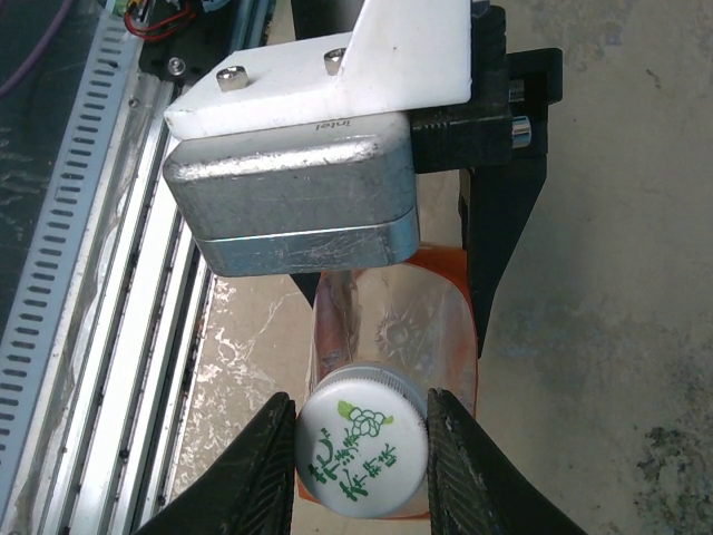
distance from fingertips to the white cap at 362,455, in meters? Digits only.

0.009

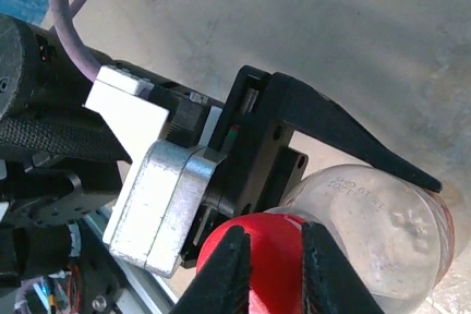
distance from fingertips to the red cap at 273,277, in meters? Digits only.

0.009

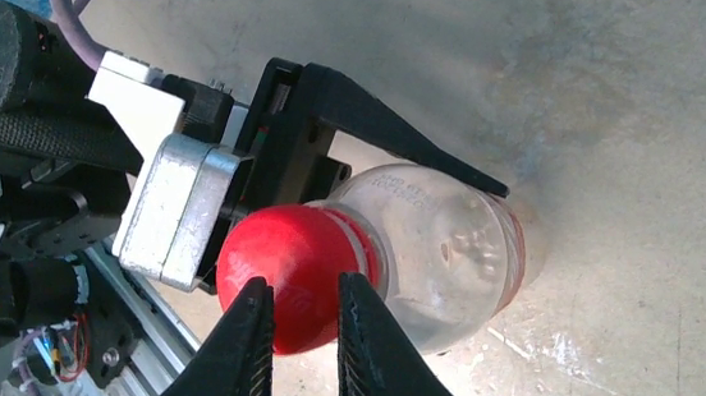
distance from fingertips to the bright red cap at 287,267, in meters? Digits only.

0.008

